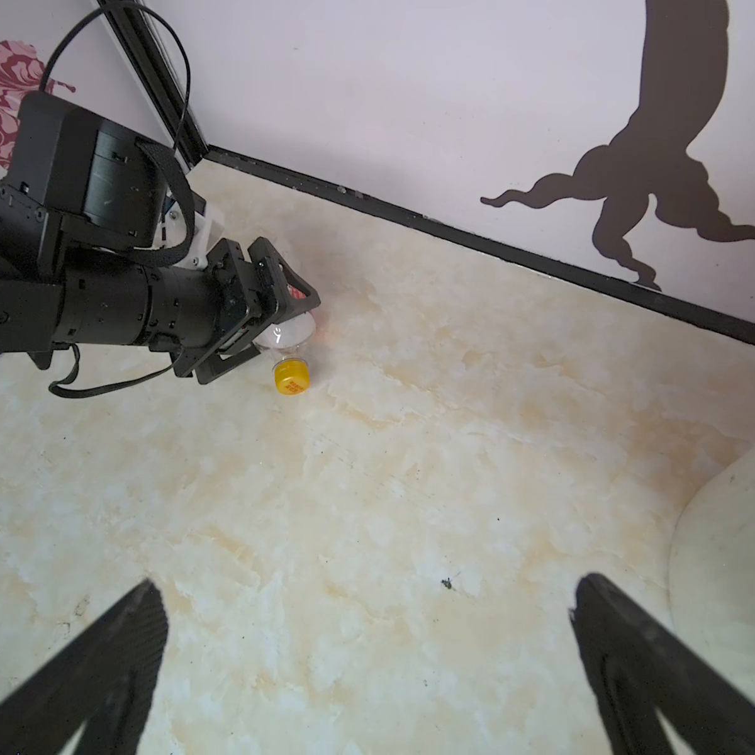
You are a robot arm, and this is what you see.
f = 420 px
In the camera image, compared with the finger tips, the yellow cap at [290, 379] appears higher.
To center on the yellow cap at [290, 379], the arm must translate left.
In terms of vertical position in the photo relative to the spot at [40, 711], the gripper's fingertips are further up.
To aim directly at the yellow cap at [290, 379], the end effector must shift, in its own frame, down.
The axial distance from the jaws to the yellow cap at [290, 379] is 27.4cm.
